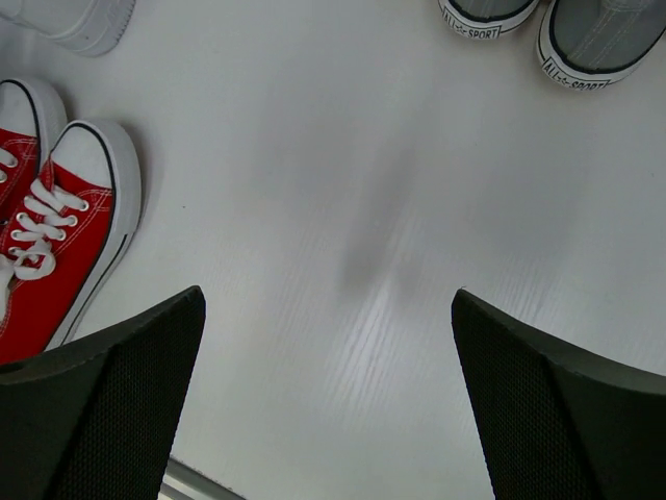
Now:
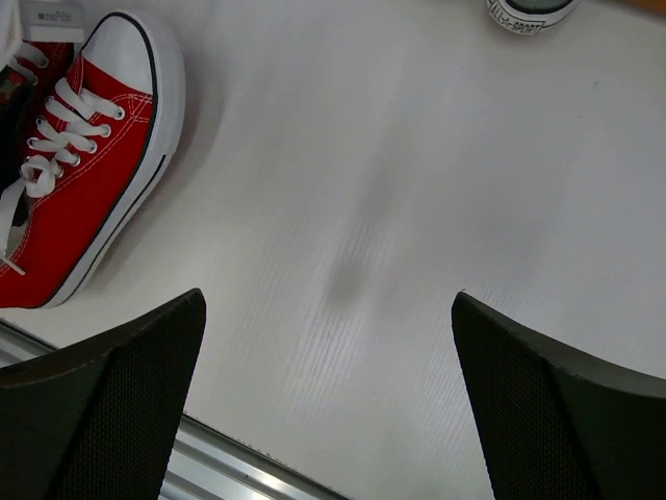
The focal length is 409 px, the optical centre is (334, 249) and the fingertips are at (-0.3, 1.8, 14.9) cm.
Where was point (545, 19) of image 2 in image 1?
[610, 77]
